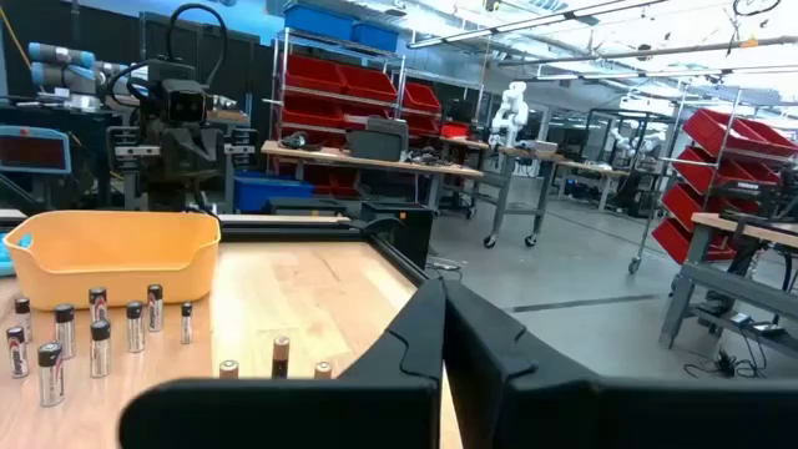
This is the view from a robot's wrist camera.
The forward offset of the copper-bodied battery @ 281,342 from the gripper's fingertips along the gripper's axis is 8.4 inches.
The sideways and vertical offset from the gripper's axis to the small silvery battery @ 101,326 is 10.4 inches to the left and 5.5 inches down.
To point right at the copper-bodied battery @ 281,342, I need to shift 4.8 inches to the left and 6.9 inches down.
Measured along the approach axis, the fingertips are short of the small silvery battery @ 101,326 by 7.4 inches.
